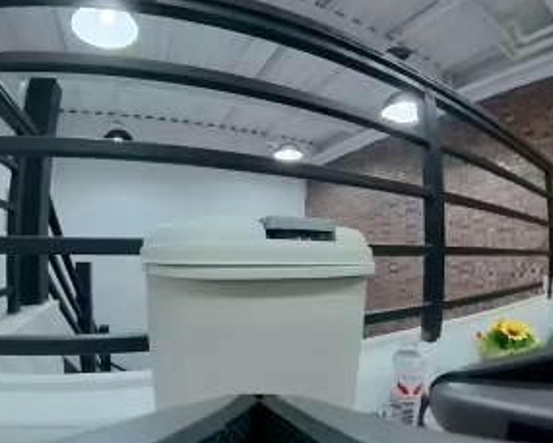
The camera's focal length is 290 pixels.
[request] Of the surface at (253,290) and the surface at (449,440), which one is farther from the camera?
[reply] Between the surface at (253,290) and the surface at (449,440), the one that lies farther from the camera is the surface at (253,290).
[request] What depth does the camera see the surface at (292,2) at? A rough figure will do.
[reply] The depth of the surface at (292,2) is 247 cm.
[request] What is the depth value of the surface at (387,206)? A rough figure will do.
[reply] The surface at (387,206) has a depth from the camera of 381 cm.
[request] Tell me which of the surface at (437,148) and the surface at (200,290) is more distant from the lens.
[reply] When the surface at (437,148) and the surface at (200,290) are compared by camera distance, the farther is the surface at (437,148).
